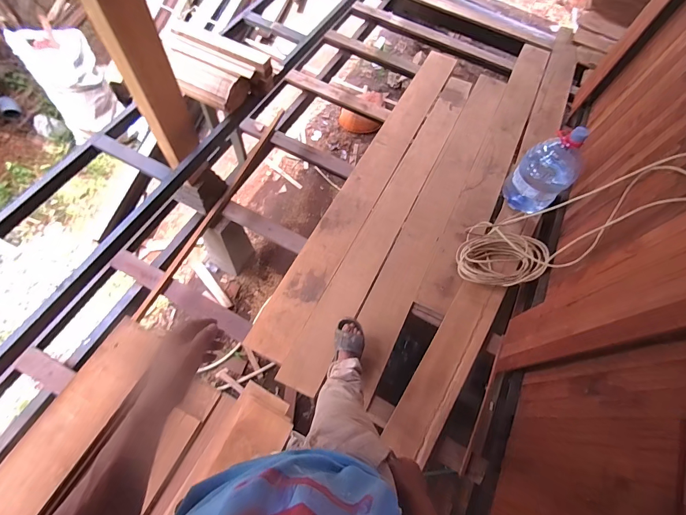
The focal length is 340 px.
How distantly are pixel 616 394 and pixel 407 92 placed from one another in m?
1.884

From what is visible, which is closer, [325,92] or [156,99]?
[156,99]

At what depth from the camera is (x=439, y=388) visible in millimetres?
1338

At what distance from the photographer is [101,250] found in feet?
3.723

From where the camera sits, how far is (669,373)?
2.411 feet

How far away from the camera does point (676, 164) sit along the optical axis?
1011 millimetres

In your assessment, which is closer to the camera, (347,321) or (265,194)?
(347,321)

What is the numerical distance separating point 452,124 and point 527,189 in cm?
64.9

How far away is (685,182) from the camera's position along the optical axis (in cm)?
96.2

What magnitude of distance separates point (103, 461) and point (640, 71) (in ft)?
7.336

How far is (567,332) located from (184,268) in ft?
7.083

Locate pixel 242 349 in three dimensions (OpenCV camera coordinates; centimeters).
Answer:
(-61.5, 56.2, 205.8)

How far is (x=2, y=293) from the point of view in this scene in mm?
1998

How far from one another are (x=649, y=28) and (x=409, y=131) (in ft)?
3.718

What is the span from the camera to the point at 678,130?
107.7cm

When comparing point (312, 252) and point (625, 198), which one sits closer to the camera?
point (625, 198)

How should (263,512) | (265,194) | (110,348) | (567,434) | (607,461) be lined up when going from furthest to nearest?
(265,194)
(110,348)
(567,434)
(607,461)
(263,512)

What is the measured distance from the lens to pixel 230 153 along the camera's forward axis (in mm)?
2456

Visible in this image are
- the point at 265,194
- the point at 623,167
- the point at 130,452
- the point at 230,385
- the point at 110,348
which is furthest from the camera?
the point at 265,194

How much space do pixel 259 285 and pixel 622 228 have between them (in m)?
1.933

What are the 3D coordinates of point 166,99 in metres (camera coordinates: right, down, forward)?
(-0.626, -0.562, 1.195)

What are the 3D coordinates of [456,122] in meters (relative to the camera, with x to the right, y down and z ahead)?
(0.671, -0.798, 1.994)

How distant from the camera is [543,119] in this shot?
6.958ft
